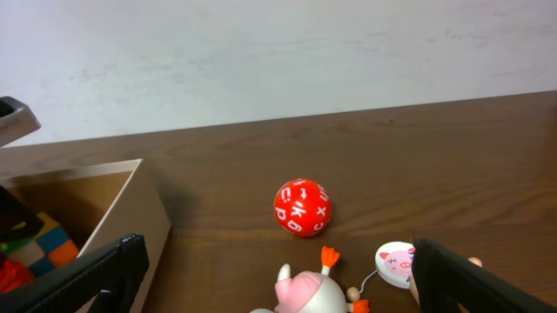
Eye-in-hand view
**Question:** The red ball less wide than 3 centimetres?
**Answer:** nope

